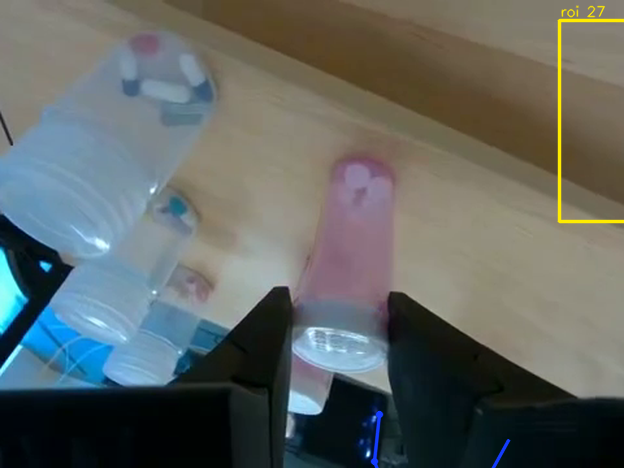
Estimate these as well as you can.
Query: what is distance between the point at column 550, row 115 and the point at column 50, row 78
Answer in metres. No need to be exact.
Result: 0.18 metres.
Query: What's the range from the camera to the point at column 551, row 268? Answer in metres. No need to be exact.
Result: 0.16 metres.
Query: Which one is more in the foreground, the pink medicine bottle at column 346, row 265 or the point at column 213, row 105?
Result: The pink medicine bottle at column 346, row 265.
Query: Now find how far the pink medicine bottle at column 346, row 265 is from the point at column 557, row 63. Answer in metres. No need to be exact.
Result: 0.11 metres.
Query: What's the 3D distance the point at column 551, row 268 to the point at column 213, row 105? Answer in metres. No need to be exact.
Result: 0.13 metres.
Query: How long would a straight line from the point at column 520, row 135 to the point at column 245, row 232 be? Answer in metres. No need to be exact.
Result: 0.12 metres.
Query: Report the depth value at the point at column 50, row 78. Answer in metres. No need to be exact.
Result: 0.15 metres.
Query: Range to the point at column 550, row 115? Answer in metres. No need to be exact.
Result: 0.16 metres.
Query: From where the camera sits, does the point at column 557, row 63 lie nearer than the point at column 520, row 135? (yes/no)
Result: Yes.
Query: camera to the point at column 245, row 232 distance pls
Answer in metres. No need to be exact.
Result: 0.19 metres.
